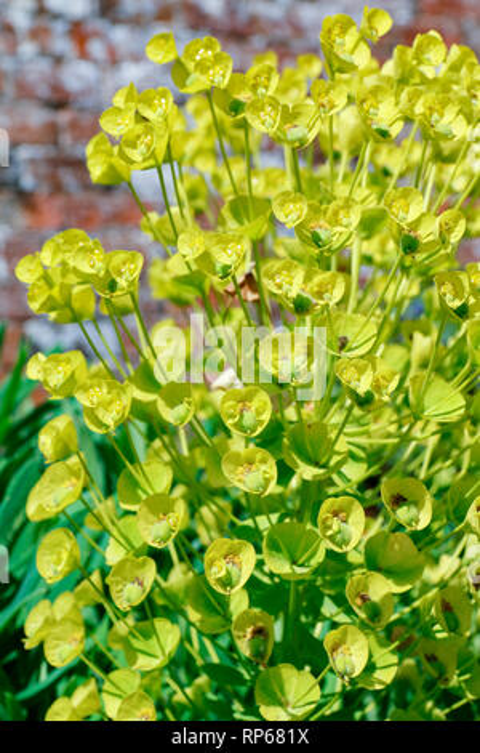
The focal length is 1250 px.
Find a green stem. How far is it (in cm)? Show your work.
Pixel: (221, 141)
Opposite edges: (207, 92), (236, 194)
Apparent size = sqrt((236 - 207)^2 + (194 - 92)^2) = 106 px
Actual size: about 4.0 cm
Distance = focal length * actual size / apparent size = 1250 * 4.0 / 106 = 47.2 cm
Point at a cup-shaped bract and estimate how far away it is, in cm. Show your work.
Pixel: (56, 489)
Opposite edges: (29, 519), (79, 460)
Apparent size = sqrt((79 - 29)^2 + (519 - 460)^2) = 77 px
Actual size: about 2.8 cm
Distance = focal length * actual size / apparent size = 1250 * 2.8 / 77 = 45.5 cm
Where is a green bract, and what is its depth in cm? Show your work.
Pixel: (285, 692)
Opposite edges: (255, 692), (319, 692)
Apparent size = 319 - 255 = 64 px
Actual size: about 2.2 cm
Distance = focal length * actual size / apparent size = 1250 * 2.2 / 64 = 43.0 cm
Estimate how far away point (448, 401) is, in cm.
45.1
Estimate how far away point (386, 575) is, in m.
0.445
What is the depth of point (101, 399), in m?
0.439
